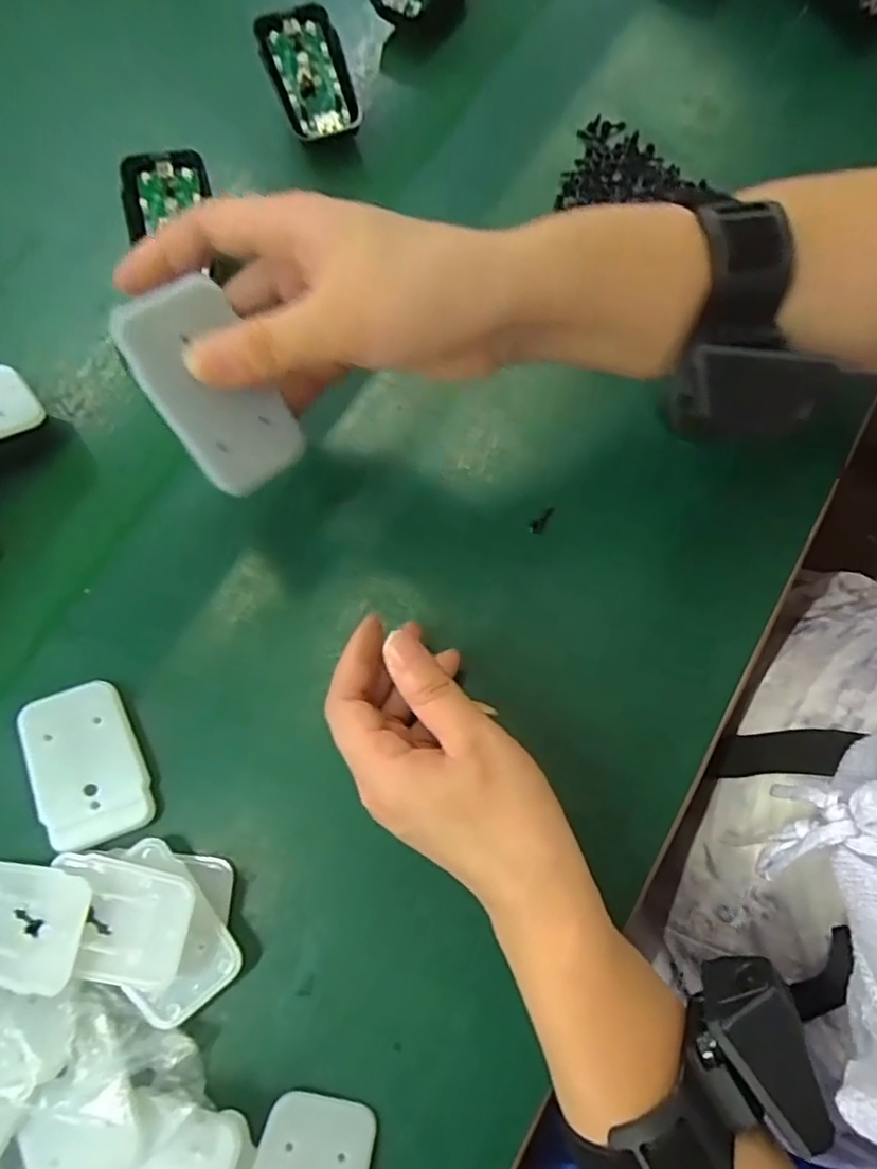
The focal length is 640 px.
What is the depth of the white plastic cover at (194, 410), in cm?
24.2
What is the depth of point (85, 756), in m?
0.279
